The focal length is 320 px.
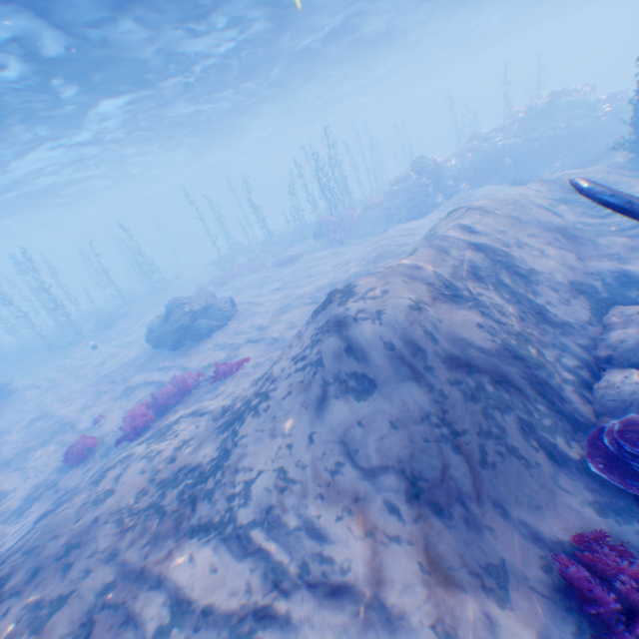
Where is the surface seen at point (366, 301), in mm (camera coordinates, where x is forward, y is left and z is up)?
(5719, -849, 331)

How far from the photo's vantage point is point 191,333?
16891 mm

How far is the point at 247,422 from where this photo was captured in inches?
217

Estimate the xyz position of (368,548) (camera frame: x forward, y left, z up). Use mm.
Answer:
(3797, -587, -2723)

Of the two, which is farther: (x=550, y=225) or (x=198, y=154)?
(x=198, y=154)

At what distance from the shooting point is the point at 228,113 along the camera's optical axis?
2925 centimetres

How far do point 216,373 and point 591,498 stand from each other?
402 inches

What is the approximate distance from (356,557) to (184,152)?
4436cm

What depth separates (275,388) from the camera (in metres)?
5.61

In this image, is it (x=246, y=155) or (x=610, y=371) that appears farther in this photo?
(x=246, y=155)

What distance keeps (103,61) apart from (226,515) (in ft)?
61.5

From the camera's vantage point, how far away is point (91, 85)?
608 inches

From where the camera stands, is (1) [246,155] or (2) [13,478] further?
(1) [246,155]

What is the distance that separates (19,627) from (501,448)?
256 inches

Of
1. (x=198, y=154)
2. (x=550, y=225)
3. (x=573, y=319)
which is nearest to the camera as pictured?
(x=573, y=319)

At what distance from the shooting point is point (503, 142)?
22484 mm

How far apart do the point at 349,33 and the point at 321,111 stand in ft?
92.0

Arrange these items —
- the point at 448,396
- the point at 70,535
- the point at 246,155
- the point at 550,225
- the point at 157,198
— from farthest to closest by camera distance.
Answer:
the point at 157,198 → the point at 246,155 → the point at 550,225 → the point at 70,535 → the point at 448,396

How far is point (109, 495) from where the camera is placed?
6.01m

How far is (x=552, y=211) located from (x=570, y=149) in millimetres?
18267

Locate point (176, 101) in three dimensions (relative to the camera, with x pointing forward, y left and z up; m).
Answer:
(21.61, 9.69, 14.76)

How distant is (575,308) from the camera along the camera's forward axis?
6.48 m

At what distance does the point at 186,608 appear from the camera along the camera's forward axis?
363 centimetres
